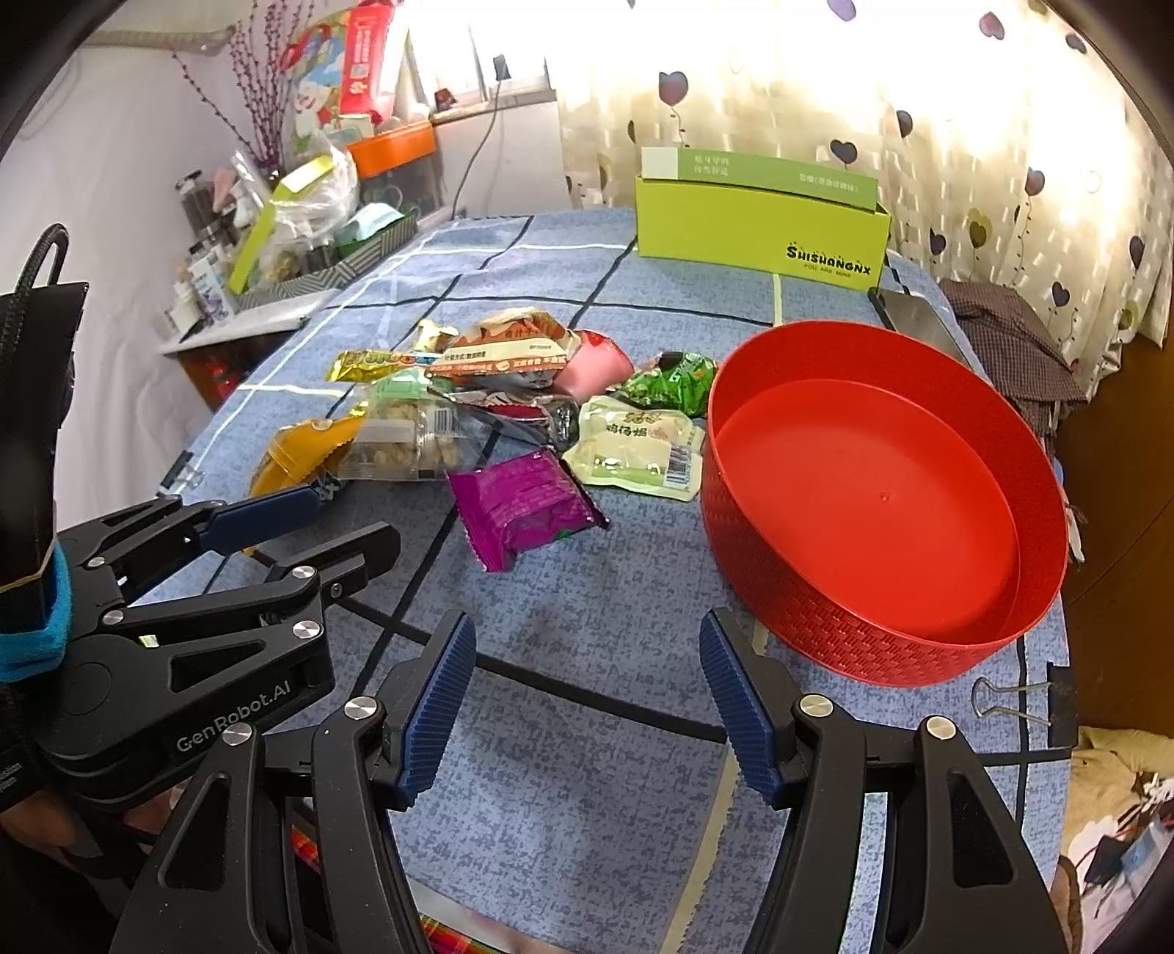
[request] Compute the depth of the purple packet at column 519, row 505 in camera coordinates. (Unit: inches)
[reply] 8 inches
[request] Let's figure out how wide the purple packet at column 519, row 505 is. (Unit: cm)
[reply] 6 centimeters
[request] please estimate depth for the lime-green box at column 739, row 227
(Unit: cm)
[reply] 37 centimeters
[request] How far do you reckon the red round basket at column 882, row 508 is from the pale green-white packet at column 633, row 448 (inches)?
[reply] 6 inches
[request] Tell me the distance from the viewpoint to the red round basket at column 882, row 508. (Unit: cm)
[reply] 20 centimeters
